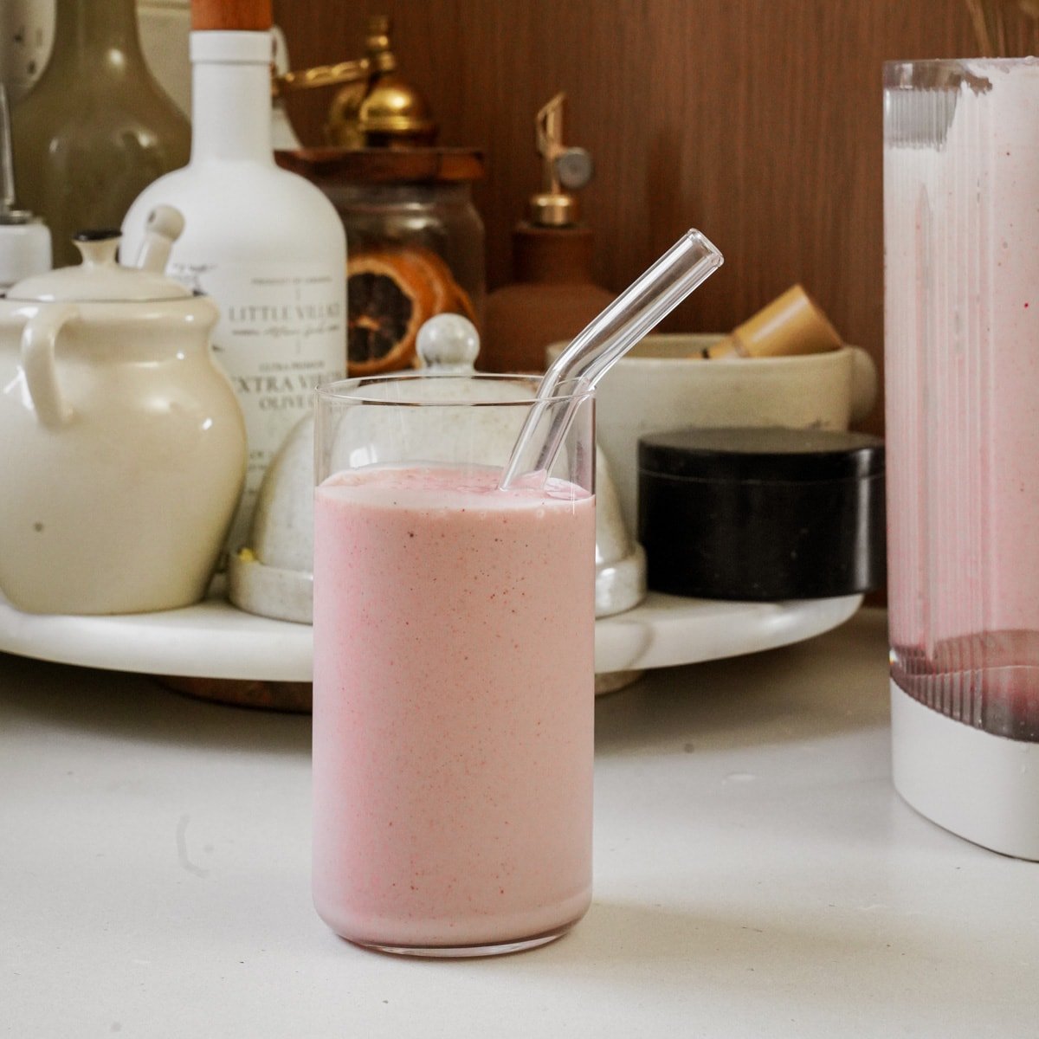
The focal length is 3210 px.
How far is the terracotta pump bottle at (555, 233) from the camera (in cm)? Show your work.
Edges: (564, 94), (488, 371)
Real size ≈ 12.0 cm
Size in pixels = √((564 - 488)² + (371 - 94)²) = 287 px
Depth = focal length · real size / size in pixels = 3210 · 12.0 / 287 = 134.2 cm
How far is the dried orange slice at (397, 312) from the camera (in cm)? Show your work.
Edges: (392, 250), (392, 371)
Real size ≈ 4.9 cm
Size in pixels = 371 - 250 = 121 px
Depth = focal length · real size / size in pixels = 3210 · 4.9 / 121 = 130.0 cm
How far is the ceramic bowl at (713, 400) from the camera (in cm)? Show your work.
Edges: (615, 484), (873, 359)
Real size ≈ 10.8 cm
Size in pixels = √((873 - 615)² + (484 - 359)²) = 287 px
Depth = focal length · real size / size in pixels = 3210 · 10.8 / 287 = 120.8 cm
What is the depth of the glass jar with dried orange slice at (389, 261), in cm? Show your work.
Edges: (380, 148), (380, 374)
Real size ≈ 9.1 cm
Size in pixels = 374 - 148 = 226 px
Depth = focal length · real size / size in pixels = 3210 · 9.1 / 226 = 129.3 cm
